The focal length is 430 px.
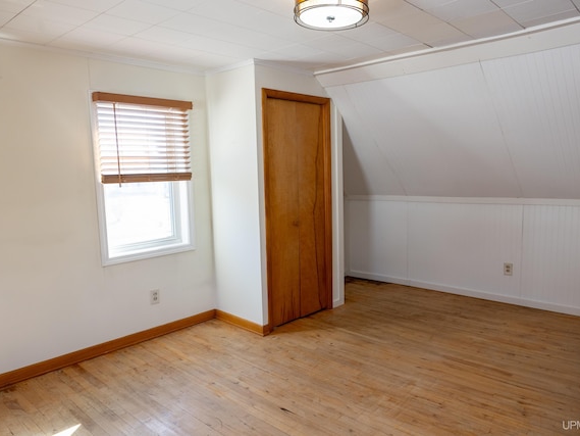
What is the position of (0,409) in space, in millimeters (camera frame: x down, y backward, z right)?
(1096, -2510, -1655)

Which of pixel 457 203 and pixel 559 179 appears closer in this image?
pixel 559 179

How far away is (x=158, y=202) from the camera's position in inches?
141

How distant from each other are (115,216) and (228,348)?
1.31 meters

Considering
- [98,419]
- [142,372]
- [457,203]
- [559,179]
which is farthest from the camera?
[457,203]

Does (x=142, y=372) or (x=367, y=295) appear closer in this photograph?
(x=142, y=372)

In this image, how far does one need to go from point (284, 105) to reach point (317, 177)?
698mm

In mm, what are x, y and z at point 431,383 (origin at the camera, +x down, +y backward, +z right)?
(1013, -2653, 869)

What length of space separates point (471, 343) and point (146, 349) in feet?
7.95

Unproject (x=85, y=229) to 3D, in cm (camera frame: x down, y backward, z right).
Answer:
(8, -306, -143)

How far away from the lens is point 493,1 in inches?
84.4

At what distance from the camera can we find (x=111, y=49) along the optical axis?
291 cm

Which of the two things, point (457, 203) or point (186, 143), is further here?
point (457, 203)

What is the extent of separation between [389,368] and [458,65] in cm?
213

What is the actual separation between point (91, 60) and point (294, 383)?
255cm

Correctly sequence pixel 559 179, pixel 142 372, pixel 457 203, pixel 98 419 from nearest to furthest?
1. pixel 98 419
2. pixel 142 372
3. pixel 559 179
4. pixel 457 203

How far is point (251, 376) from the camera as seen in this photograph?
2.82m

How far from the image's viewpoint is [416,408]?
2388mm

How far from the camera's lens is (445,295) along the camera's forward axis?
4.38 m

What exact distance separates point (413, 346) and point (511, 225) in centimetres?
167

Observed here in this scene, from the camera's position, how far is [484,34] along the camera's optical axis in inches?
105

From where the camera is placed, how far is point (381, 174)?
454 centimetres

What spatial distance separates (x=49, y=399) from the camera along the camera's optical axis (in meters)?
2.61
